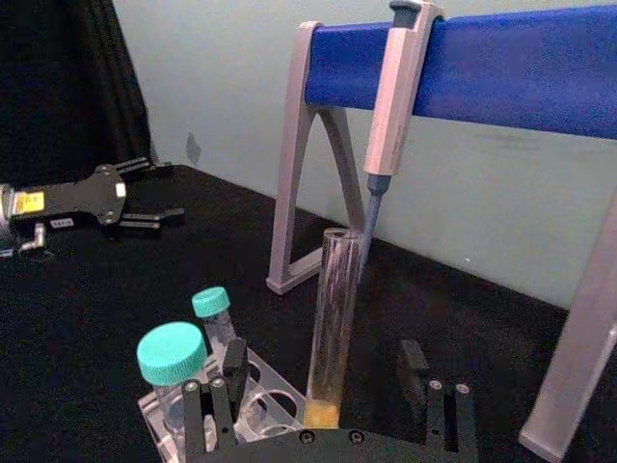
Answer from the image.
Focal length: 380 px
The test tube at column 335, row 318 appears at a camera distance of 18 centimetres.
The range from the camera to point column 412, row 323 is 38 centimetres.
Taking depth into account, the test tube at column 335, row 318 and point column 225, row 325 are 9 centimetres apart.
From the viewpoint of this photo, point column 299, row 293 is 43 centimetres away.
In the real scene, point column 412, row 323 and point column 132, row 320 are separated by 30 centimetres, point to point.
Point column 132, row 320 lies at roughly 41 centimetres from the camera.
